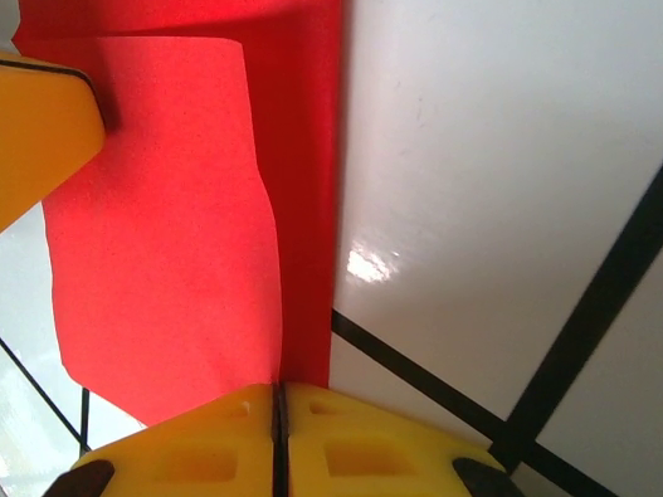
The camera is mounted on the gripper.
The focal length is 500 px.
### Sighting down the gripper, is the paper seen at <171, 245> within 1.5 cm of that line? Reply YES or NO.
NO

